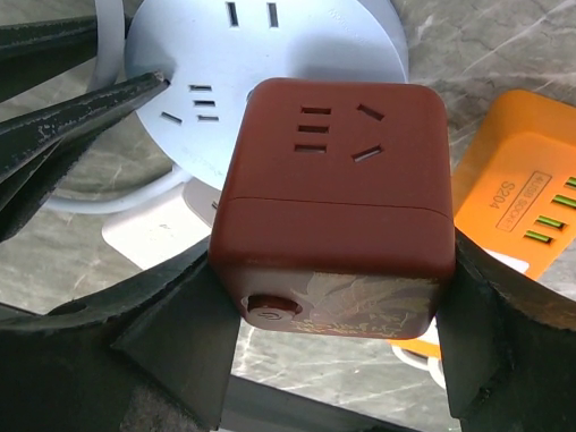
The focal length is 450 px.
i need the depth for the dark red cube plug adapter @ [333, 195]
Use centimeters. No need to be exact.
Around 11 centimeters.
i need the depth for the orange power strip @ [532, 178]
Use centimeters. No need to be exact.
Around 17 centimeters.
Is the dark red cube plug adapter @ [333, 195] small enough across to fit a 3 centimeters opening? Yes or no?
No.
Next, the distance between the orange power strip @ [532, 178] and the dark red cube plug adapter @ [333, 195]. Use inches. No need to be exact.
Around 4 inches.
